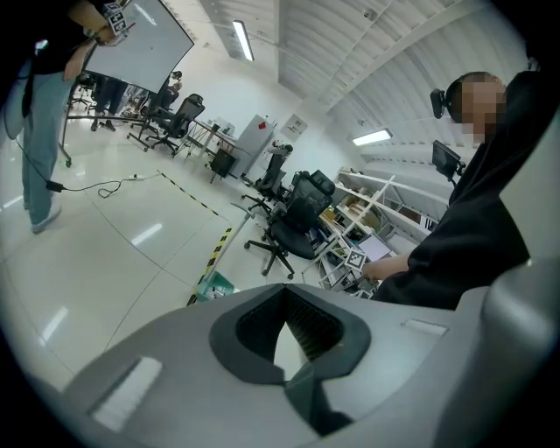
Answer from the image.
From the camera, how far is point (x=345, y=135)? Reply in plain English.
Around 3.21m.

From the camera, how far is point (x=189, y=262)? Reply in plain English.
Around 0.86m.

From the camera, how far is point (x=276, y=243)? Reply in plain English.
Around 1.78m.

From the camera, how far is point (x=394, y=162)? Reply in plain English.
Around 2.61m.

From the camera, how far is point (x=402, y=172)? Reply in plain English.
Around 2.23m.

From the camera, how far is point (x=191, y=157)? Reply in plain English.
Around 2.29m.

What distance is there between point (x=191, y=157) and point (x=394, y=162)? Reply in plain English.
Roughly 4.78m.

